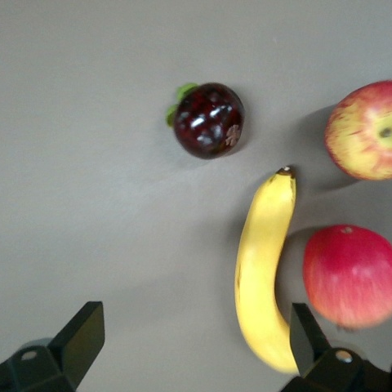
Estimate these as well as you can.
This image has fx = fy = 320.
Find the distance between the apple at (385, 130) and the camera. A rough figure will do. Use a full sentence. From the look of it, the apple at (385, 130) is 21 cm from the camera.
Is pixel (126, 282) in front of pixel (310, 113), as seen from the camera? no
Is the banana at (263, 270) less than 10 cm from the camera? no
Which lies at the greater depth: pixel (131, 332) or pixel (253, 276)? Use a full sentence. Between pixel (131, 332) and pixel (253, 276), the greater distance from the camera belongs to pixel (131, 332).
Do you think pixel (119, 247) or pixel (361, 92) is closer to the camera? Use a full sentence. Between pixel (119, 247) and pixel (361, 92), the one closer to the camera is pixel (361, 92).
